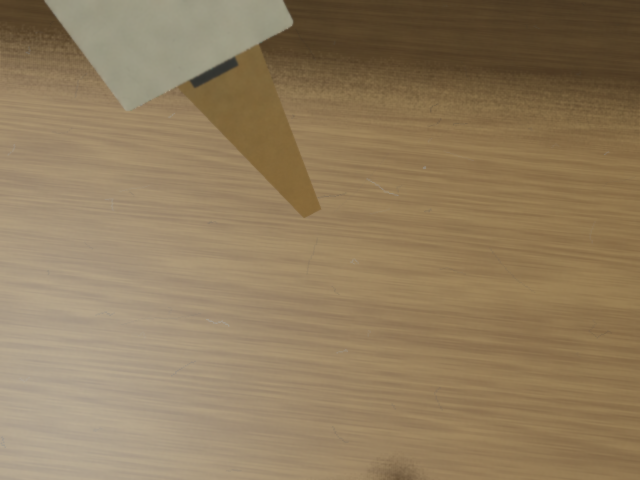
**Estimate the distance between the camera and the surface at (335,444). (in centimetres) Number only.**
43.7

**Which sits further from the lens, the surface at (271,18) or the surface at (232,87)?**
surface at (232,87)

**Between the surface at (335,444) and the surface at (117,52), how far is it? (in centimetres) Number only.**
26.2

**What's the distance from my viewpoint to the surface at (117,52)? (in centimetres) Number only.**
21.7

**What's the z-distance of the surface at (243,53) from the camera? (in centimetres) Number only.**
25.4

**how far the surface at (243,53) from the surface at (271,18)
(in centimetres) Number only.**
3.2

